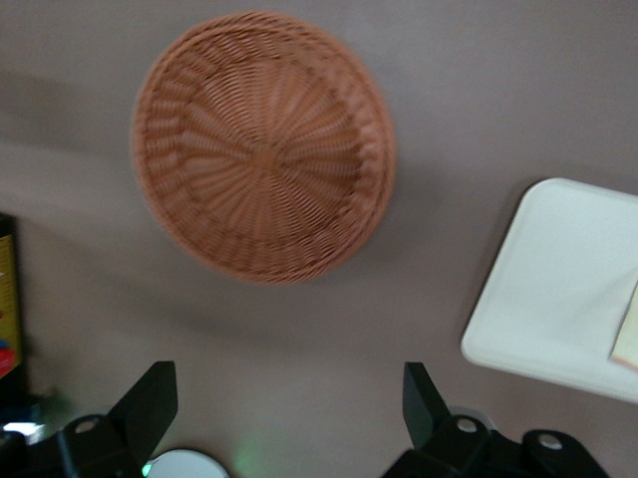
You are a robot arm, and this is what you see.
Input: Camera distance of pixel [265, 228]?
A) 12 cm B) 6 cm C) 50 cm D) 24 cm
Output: C)
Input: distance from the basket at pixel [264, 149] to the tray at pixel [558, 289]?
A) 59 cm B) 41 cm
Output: B)
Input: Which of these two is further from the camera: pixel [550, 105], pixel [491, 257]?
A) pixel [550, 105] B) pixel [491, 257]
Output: B)
